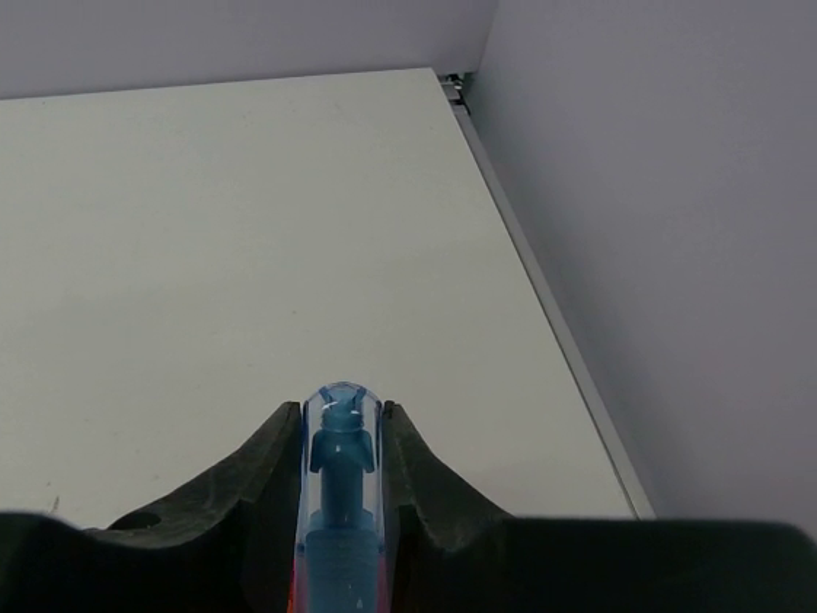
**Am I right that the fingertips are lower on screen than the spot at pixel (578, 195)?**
yes

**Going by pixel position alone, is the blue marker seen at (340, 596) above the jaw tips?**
no

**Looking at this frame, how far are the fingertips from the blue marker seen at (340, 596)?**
1.7 inches

